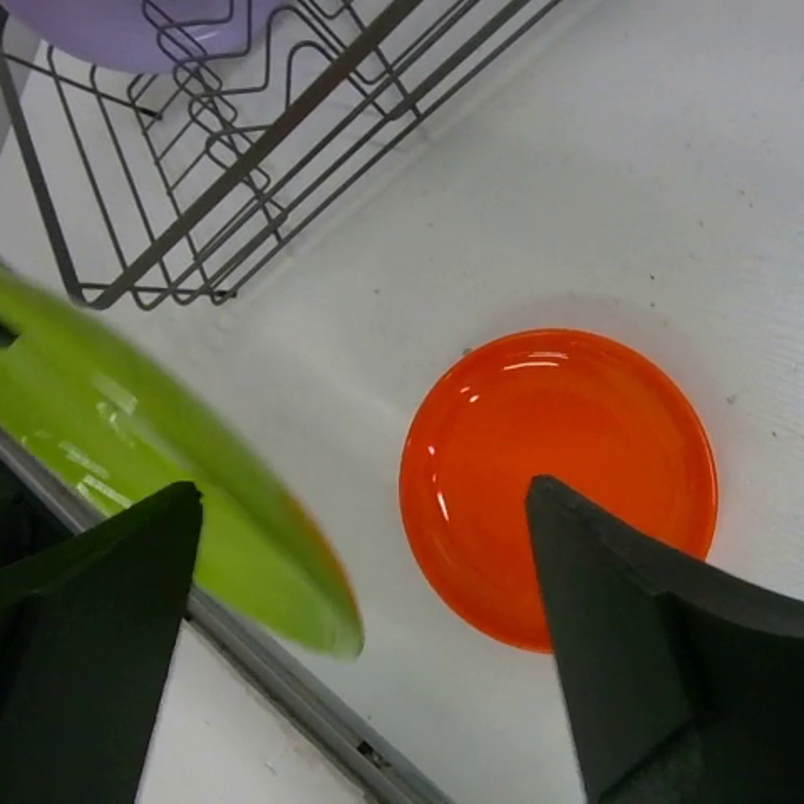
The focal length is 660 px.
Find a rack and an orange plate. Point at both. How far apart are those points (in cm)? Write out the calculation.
Rack: pixel (337, 116), depth ≈ 40.7 cm
Orange plate: pixel (563, 402), depth ≈ 31.6 cm
Offset across the image ≈ 21.1 cm
Depth offset = 40.7 - 31.6 = 9.1 cm
Straight-line distance = sqrt(offset across the image^2 + depth offset^2) = sqrt(21.1^2 + 9.1^2) = 23.0 cm
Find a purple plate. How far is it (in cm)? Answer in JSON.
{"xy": [109, 34], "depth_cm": 41.3}
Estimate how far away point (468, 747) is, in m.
0.331
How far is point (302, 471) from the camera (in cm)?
40.0
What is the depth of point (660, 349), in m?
0.303
